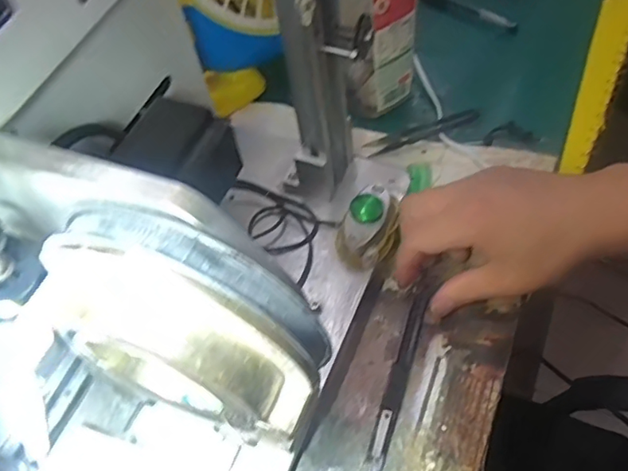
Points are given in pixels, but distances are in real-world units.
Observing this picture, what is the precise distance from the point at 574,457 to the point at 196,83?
0.48 meters

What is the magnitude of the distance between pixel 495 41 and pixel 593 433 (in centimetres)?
39.3

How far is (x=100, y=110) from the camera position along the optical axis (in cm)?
36.0

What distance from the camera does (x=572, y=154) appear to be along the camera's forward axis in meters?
0.43

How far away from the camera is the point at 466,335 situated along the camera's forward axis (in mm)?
367

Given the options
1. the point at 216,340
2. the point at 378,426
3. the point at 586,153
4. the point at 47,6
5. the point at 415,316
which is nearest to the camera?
the point at 216,340

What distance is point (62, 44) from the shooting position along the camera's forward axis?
0.27m

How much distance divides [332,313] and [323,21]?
0.18 meters

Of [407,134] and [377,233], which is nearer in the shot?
[377,233]

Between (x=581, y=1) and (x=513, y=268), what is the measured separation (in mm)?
349

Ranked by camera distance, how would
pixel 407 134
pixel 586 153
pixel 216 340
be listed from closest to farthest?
pixel 216 340 < pixel 586 153 < pixel 407 134

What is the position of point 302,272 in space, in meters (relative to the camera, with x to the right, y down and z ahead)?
(-0.007, 0.027, 0.390)

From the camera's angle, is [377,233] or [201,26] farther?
[201,26]

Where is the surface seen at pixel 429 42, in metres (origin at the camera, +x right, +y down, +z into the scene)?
(0.115, -0.188, 0.556)

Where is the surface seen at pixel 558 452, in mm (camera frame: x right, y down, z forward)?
(240, 213, 504)

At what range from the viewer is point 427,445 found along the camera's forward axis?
1.072 ft

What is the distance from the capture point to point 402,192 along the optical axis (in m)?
0.42

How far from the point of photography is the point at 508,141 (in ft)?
1.46

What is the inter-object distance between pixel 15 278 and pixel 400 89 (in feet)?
1.19

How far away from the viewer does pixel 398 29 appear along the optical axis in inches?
17.17

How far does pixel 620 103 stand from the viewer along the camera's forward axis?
0.99 m

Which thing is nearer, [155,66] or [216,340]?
[216,340]

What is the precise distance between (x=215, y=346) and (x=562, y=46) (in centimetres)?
45.9
